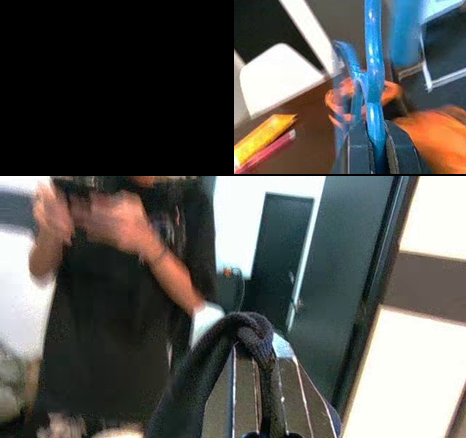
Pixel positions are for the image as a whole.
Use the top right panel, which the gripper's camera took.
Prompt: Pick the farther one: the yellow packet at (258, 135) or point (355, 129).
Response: The yellow packet at (258, 135), it's more distant.

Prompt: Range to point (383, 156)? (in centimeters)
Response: 8.7 cm.

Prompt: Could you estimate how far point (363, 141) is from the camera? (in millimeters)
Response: Point (363, 141) sits about 88 mm away.

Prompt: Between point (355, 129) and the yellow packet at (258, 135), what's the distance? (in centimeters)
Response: It's about 52.9 cm.

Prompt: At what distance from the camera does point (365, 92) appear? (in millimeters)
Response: 100 mm.

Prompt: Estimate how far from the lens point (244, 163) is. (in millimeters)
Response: That's 503 mm.

